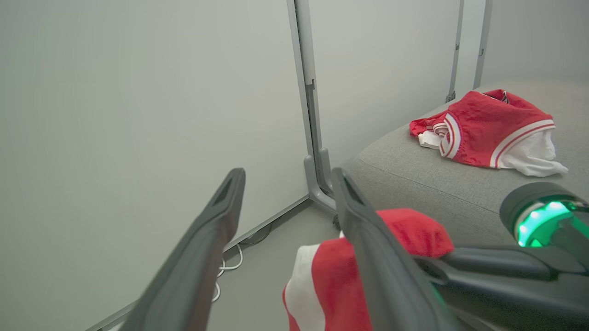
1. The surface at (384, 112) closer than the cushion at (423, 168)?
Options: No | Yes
No
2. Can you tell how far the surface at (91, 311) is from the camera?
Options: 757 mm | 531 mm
531 mm
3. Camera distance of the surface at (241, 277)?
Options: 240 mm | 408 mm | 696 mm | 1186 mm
696 mm
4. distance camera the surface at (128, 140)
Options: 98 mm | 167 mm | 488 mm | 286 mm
488 mm
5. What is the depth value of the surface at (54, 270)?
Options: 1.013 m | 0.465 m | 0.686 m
0.465 m
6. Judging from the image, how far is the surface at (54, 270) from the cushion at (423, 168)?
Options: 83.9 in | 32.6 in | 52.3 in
32.6 in
